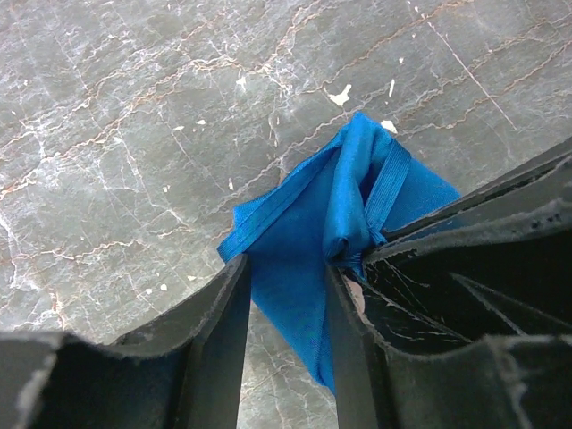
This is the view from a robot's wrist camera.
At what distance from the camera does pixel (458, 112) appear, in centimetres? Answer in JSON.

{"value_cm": 16.9}

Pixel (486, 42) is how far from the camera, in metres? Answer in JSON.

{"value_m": 0.169}

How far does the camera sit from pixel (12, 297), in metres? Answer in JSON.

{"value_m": 0.183}

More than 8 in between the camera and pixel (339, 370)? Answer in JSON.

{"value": false}

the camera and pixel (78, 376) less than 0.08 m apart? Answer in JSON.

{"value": true}

